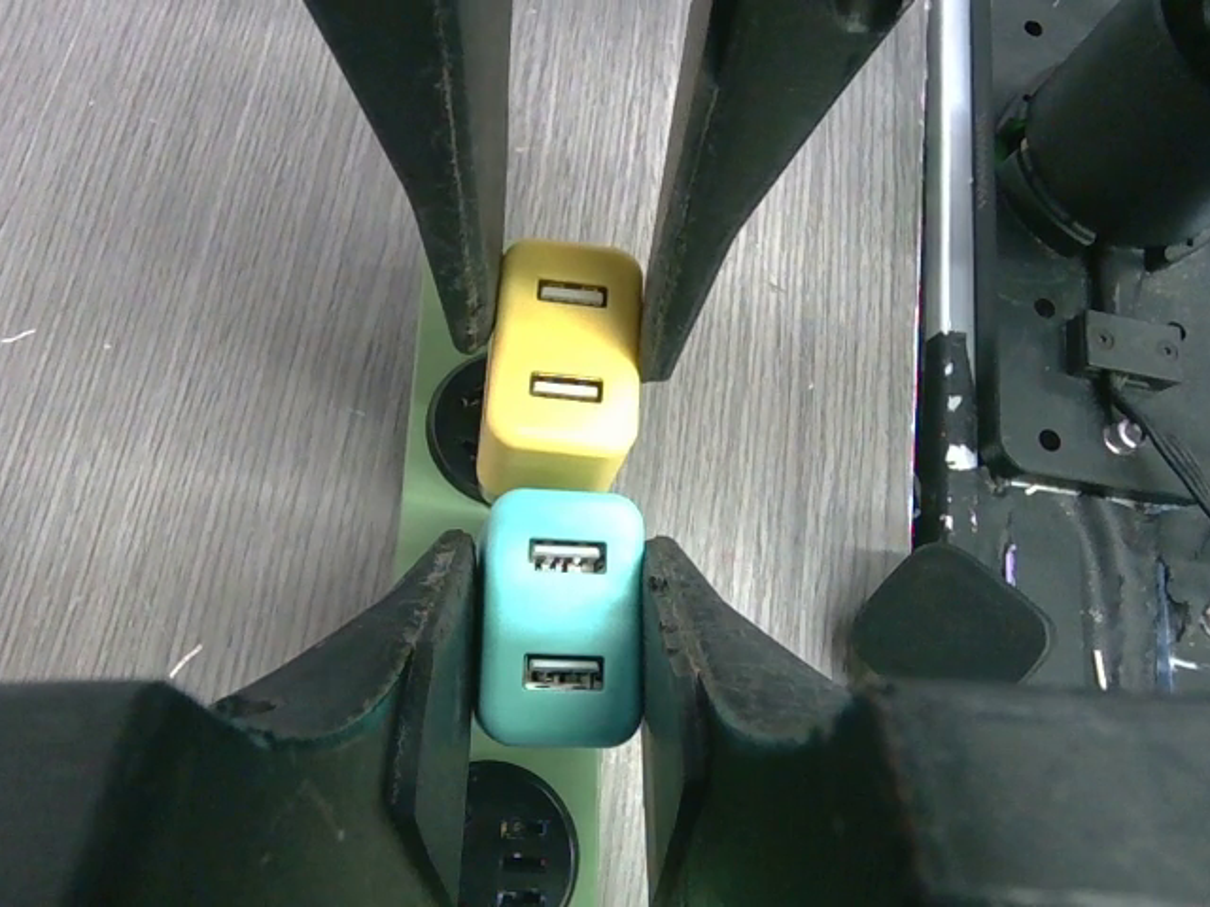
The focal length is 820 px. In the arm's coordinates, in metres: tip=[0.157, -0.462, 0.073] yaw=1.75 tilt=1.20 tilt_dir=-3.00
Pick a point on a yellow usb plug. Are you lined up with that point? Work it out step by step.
Yellow usb plug: pixel (558, 433)
Going straight down, the gripper lands at: (553, 556)
Error right in the picture: about -0.001 m
Error up in the picture: about 0.016 m
Picture right, in the arm's axes = (cos(yaw), sin(yaw)) = (cos(1.75), sin(1.75)) = (-0.178, 0.984)
Picture up, in the arm's axes = (-sin(yaw), cos(yaw)) = (-0.984, -0.178)
Move = error right * picture right + error up * picture up = -0.001 * (-0.178, 0.984) + 0.016 * (-0.984, -0.178) = (-0.016, -0.004) m
Target = tip + move = (0.157, -0.462) + (-0.016, -0.004) = (0.141, -0.466) m
Distance to move = sqrt((-0.016)^2 + (-0.004)^2) = 0.016 m
Lined up (within 0.02 m)? 0.016 < 0.02, so yes
